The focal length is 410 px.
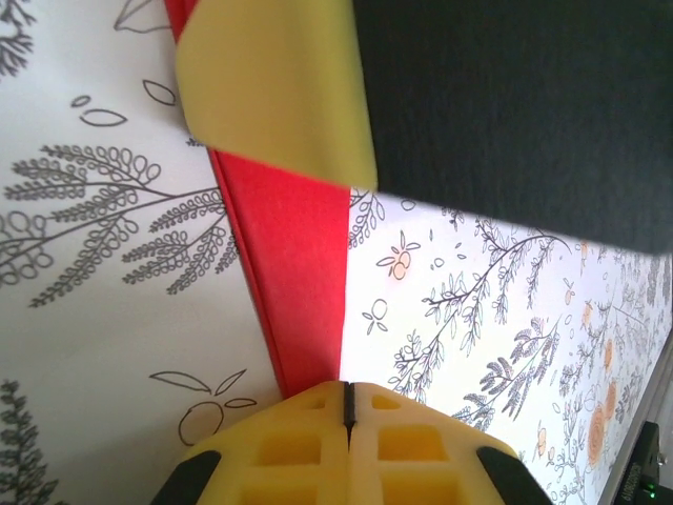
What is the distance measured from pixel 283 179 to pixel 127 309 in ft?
0.119

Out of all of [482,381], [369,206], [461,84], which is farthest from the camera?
[482,381]

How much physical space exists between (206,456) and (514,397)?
151 mm

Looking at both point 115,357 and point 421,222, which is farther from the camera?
point 421,222

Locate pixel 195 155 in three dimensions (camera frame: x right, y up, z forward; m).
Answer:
(-0.026, 0.017, 0.072)

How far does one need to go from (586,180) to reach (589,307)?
0.814 ft

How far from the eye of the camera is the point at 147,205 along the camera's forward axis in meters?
0.067

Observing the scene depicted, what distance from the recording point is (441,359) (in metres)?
0.132

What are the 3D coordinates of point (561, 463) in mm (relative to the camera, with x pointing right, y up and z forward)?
(122, -116, 223)

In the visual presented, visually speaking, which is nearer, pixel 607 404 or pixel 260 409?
pixel 260 409

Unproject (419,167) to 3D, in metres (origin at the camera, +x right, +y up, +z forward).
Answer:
(0.008, 0.009, 0.044)

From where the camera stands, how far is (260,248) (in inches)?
3.13

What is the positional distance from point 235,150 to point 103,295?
3.0 centimetres

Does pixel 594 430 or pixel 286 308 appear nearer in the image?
pixel 286 308

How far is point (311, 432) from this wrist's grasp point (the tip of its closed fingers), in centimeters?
2.5

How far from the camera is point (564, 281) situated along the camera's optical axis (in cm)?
21.5

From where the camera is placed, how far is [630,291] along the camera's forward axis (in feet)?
1.104

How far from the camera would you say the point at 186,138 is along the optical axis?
0.234 feet

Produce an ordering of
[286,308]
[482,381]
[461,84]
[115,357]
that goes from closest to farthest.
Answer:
[461,84]
[115,357]
[286,308]
[482,381]

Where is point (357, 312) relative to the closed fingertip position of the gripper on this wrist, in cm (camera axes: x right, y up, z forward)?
(0.2, 1.9, 0.9)

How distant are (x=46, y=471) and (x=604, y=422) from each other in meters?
0.336

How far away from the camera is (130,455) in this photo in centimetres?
6.6

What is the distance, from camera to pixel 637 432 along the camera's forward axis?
0.378 metres

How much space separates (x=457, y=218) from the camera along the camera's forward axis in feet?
0.448

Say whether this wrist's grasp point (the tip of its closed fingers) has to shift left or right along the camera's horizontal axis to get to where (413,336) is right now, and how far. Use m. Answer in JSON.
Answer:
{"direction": "right", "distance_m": 0.020}

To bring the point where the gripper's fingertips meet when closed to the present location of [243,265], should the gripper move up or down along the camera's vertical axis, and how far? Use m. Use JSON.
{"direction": "up", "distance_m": 0.032}
